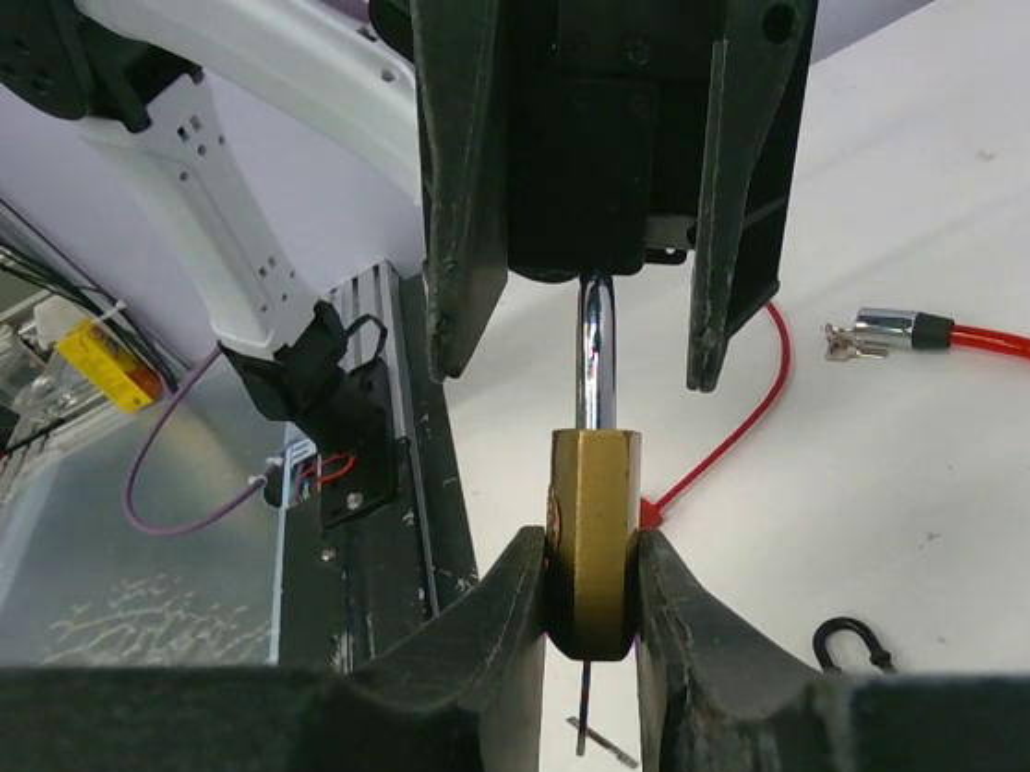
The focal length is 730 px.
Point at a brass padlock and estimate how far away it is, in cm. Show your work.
Pixel: (593, 521)
Edges: (589, 660), (595, 431)
Apparent size = √((595 - 589)² + (660 - 431)²) = 229 px
Physical size ≈ 3.8 cm
Depth = focal length · physical size / apparent size = 730 · 3.8 / 229 = 12.1 cm
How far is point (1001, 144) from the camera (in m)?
0.58
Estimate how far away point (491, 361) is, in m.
0.66
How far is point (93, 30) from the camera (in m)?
0.33
